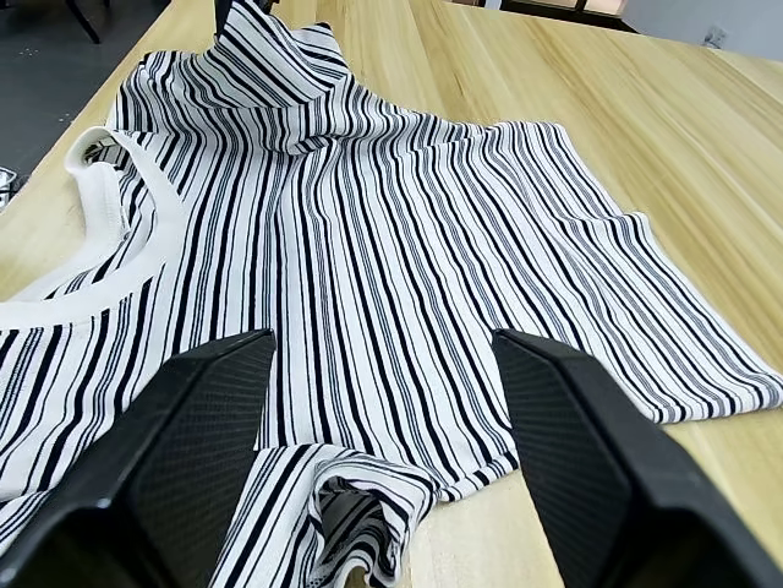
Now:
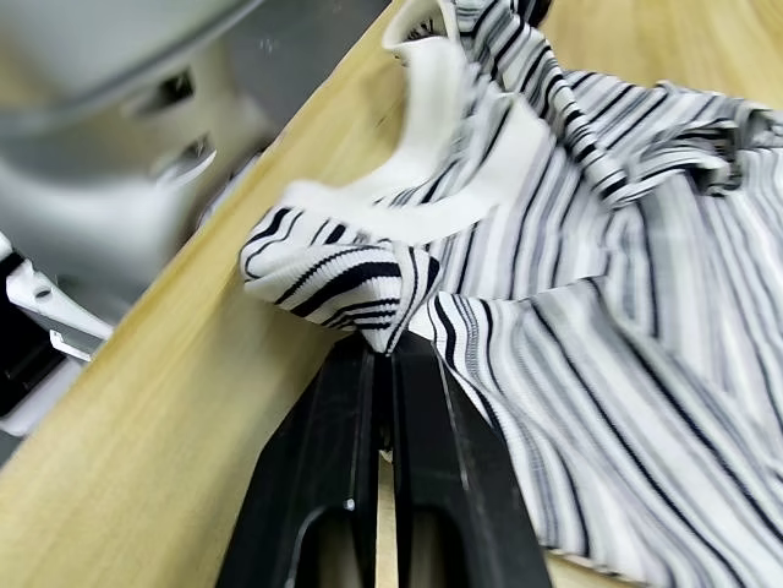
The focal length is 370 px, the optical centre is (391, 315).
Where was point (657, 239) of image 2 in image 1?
[285, 246]
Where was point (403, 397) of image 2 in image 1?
on the gripper
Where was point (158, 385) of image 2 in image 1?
out of view
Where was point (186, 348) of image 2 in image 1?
out of view
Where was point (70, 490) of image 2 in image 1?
out of view
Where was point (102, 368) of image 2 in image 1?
out of view
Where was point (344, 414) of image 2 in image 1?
on the gripper
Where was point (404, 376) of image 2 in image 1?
on the gripper
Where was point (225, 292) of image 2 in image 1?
out of view
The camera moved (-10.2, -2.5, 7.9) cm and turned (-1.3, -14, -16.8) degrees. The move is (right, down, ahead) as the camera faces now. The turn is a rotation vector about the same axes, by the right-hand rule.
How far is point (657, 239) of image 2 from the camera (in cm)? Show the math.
Same point in image 1: (285, 246)
Lens distortion: small
Corrected for the turn = (285, 246) rotated by (1.3, 14, 16.8) degrees = (401, 226)
Shift in x = 401 − 657 = -256 px
Pixels from centre = 401 − 391 = 10 px
Depth = (focal length × move right − pixels from centre × move ahead) ÷ shift = (370 × (-10.2) − 10 × 7.9) ÷ (-256) = (-3774 − 79) ÷ (-256) = -3853 ÷ (-256) = 15.1 cm
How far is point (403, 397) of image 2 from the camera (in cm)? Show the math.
Same point in image 1: it moves with the camera, so can't triangulate
Depth by eye ≈ 6.7 cm
